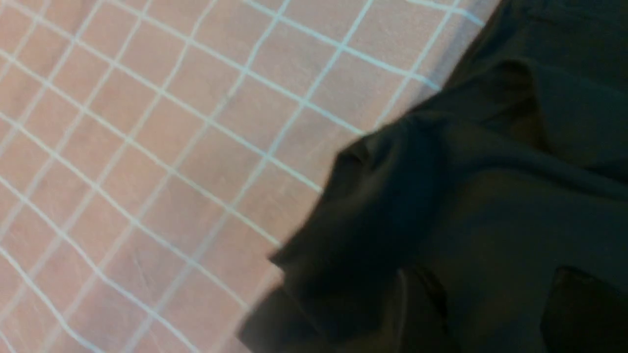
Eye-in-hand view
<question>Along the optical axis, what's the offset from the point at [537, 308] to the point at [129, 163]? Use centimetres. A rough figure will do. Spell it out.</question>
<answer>nine centimetres</answer>
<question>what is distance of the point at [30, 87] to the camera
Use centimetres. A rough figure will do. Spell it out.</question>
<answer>thirty-two centimetres</answer>
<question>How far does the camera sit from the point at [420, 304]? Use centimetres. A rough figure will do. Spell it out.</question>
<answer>nine centimetres</answer>
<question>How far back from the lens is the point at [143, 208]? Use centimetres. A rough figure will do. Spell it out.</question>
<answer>twenty-seven centimetres</answer>
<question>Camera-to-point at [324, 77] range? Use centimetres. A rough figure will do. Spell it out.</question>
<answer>twenty-five centimetres</answer>
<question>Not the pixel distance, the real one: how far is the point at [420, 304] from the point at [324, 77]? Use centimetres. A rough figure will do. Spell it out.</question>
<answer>eighteen centimetres</answer>
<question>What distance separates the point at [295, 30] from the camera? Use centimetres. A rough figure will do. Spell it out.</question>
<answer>twenty-six centimetres</answer>
